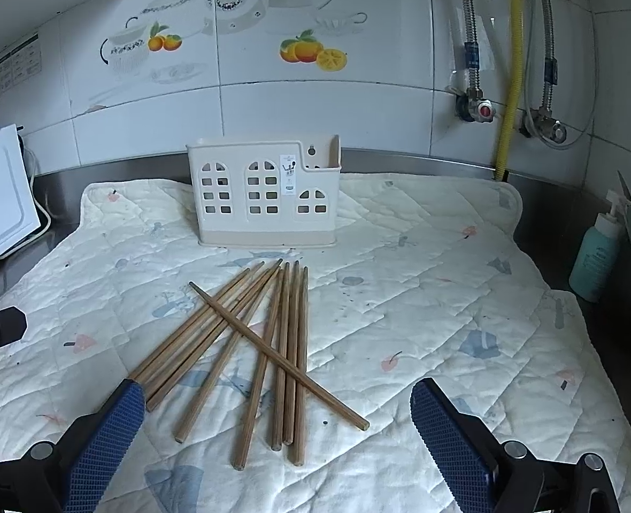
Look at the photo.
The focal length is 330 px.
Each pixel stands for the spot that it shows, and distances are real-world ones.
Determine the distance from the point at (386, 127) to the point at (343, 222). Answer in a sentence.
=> A string stretched from the point at (386, 127) to the point at (343, 222) would measure 0.164 m.
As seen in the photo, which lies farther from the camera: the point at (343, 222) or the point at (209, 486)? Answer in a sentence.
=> From the camera's viewpoint, the farther of the point at (343, 222) and the point at (209, 486) is the point at (343, 222).
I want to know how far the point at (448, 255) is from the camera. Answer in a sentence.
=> The photo places the point at (448, 255) at a depth of 0.425 m.
